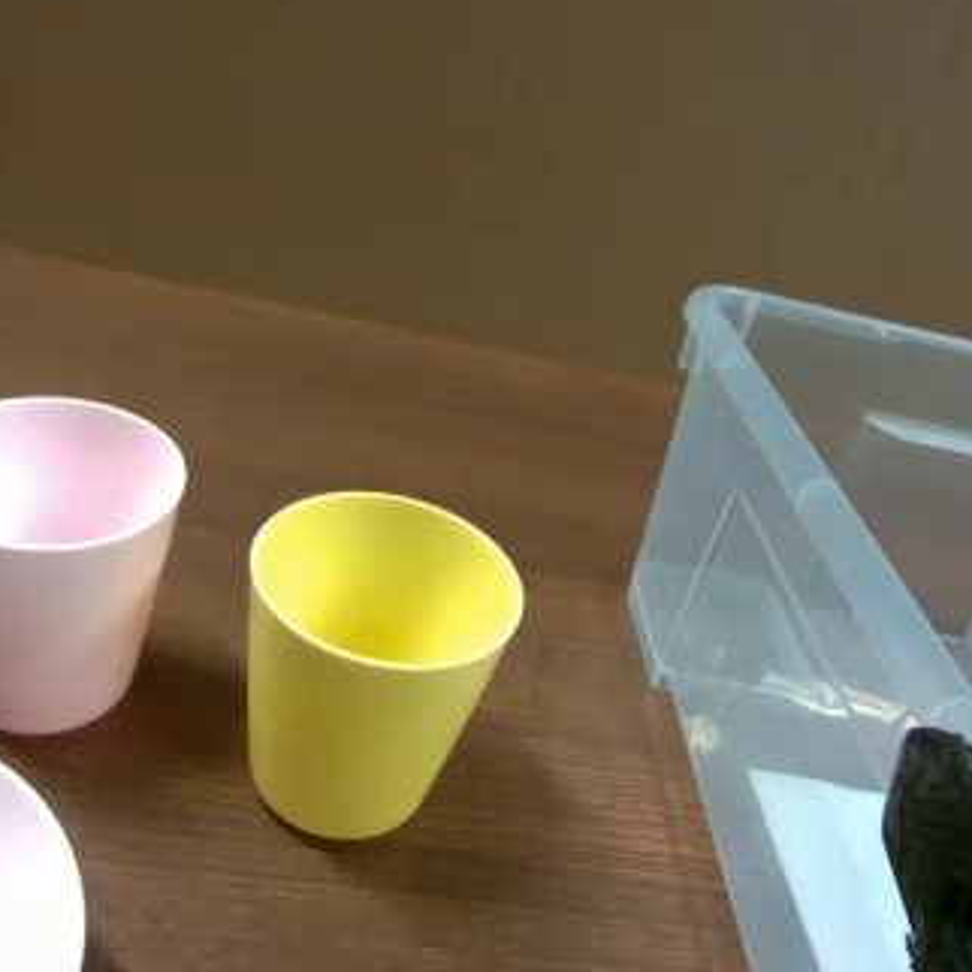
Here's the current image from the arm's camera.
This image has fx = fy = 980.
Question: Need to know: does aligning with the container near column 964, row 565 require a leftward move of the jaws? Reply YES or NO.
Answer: NO

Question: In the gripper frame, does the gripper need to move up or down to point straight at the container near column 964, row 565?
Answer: down

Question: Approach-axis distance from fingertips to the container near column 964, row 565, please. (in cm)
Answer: 29.4 cm

